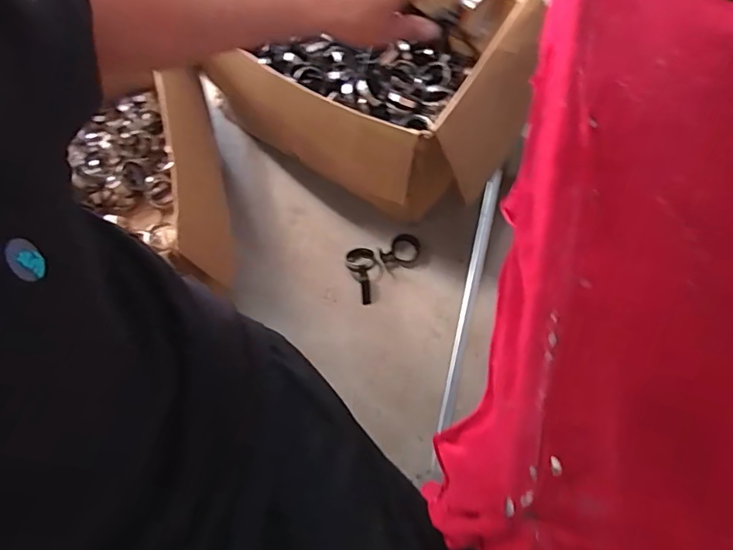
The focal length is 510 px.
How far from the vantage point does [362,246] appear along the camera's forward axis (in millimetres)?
1185

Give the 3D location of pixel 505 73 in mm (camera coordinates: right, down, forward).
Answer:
(278, -402, 1015)

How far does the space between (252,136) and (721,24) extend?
1027mm

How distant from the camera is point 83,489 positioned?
0.394 metres

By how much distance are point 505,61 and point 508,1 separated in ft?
0.567

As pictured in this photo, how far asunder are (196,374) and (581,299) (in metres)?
0.350

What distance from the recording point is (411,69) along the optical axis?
3.826 feet

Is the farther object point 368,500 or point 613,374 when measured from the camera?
point 368,500

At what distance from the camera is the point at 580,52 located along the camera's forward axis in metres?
0.542

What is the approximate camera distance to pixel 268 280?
117.8cm

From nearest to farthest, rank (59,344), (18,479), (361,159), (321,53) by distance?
(18,479) → (59,344) → (361,159) → (321,53)

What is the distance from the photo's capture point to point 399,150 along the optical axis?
37.20 inches

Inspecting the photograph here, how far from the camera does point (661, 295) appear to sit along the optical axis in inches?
17.50

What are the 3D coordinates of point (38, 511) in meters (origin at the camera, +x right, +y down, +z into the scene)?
(-0.240, 0.173, 0.370)

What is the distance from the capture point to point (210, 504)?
0.438 meters

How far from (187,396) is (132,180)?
91.5 centimetres

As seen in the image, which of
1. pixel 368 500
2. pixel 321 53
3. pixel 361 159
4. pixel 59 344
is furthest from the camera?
pixel 321 53

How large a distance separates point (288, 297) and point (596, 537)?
886 millimetres

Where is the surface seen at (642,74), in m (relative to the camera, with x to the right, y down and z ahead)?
(0.286, -0.207, 0.529)

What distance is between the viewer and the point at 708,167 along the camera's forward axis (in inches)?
19.00

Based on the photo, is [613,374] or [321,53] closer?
[613,374]

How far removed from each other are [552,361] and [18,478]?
16.58 inches
